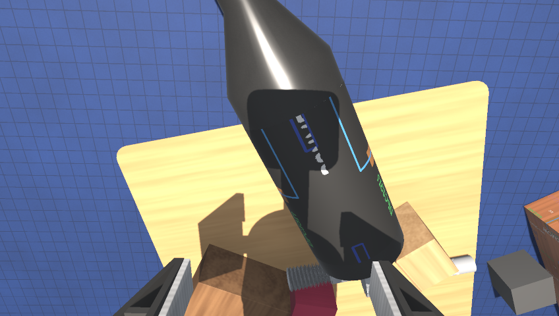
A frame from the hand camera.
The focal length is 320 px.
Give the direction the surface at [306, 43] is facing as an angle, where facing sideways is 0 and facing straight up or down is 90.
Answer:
about 37°
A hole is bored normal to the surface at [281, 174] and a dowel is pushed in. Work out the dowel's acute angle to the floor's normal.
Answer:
about 42°
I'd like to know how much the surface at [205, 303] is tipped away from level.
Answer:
about 0°
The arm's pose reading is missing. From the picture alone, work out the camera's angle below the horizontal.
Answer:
about 66°
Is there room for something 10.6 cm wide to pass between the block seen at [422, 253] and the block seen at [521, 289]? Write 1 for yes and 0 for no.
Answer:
0
